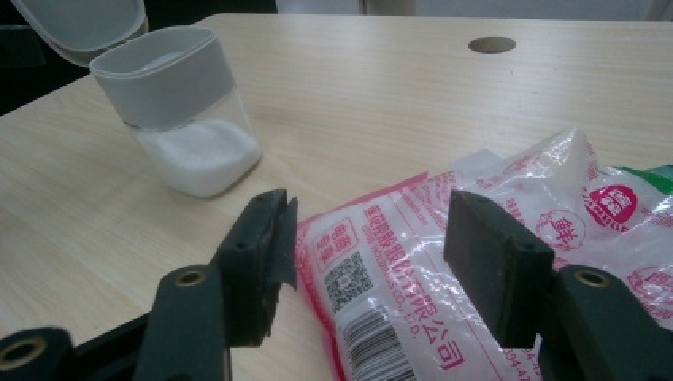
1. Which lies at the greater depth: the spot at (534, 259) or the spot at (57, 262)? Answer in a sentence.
Of the two, the spot at (534, 259) and the spot at (57, 262), the farther is the spot at (57, 262).
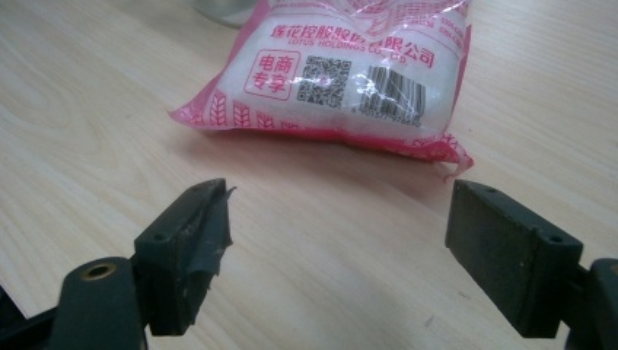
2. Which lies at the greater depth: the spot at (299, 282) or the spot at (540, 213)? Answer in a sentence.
Of the two, the spot at (299, 282) and the spot at (540, 213), the farther is the spot at (540, 213).
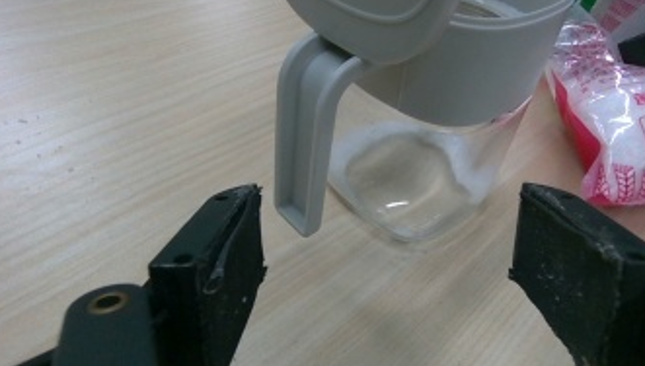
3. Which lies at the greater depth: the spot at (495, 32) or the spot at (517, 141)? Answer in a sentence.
Of the two, the spot at (495, 32) and the spot at (517, 141), the farther is the spot at (517, 141).
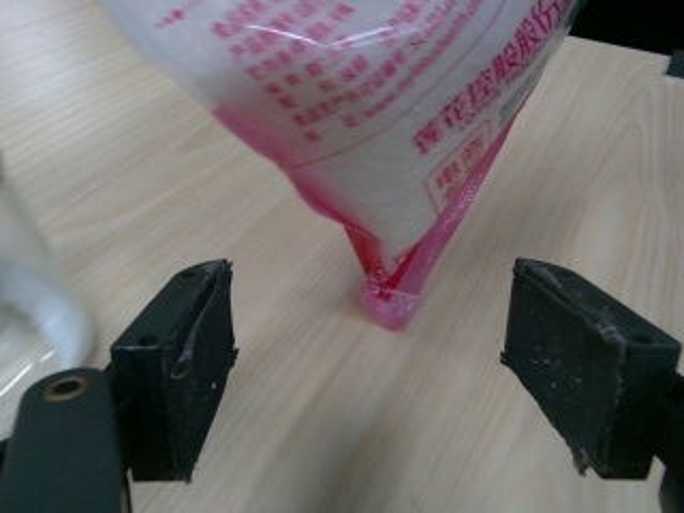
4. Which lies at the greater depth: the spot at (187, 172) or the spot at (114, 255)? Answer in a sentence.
Of the two, the spot at (187, 172) and the spot at (114, 255), the farther is the spot at (187, 172).
